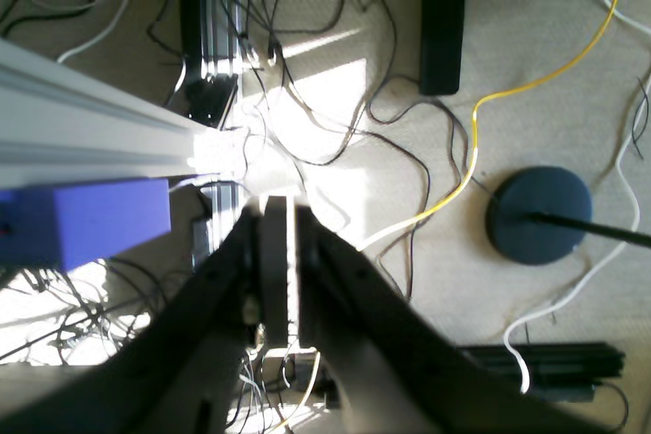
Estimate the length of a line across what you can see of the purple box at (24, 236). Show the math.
Real size ≈ 3.7 cm
Endpoints: (21, 188), (26, 267)
Size in pixels = √((26 - 21)² + (267 - 188)²) = 79 px
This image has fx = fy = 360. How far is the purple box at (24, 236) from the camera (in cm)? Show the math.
Depth = focal length × real size / size in pixels = 360 × 3.7 / 79 = 16.9 cm
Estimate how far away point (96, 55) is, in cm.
75.5
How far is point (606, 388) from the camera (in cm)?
93.3
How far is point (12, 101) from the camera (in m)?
0.154
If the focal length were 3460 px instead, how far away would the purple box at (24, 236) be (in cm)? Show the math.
Depth = focal length × real size / size in pixels = 3460 × 3.7 / 79 = 162.1 cm
